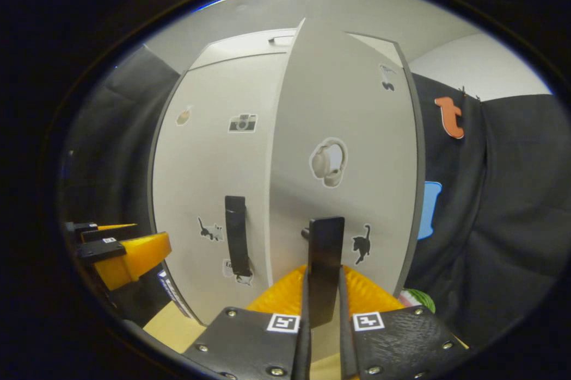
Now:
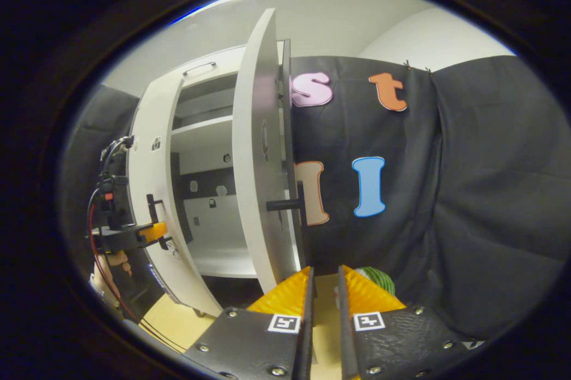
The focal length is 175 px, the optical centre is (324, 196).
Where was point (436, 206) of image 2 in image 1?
[472, 233]
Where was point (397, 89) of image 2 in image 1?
[457, 116]
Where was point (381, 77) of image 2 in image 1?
[444, 101]
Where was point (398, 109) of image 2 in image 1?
[457, 136]
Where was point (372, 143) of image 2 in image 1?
[433, 168]
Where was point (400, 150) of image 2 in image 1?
[454, 178]
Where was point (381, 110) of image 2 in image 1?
[444, 135]
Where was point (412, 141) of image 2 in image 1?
[465, 169]
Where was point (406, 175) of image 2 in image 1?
[456, 202]
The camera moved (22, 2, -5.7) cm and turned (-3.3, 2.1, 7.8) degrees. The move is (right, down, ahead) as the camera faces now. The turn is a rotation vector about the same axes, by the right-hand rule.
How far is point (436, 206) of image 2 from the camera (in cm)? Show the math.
In image 1: (472, 233)
Lens distortion: too large to triangulate
Estimated depth ≈ 79.4 cm
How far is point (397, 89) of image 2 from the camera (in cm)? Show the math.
In image 1: (457, 116)
Lens distortion: too large to triangulate
Estimated depth ≈ 66.4 cm
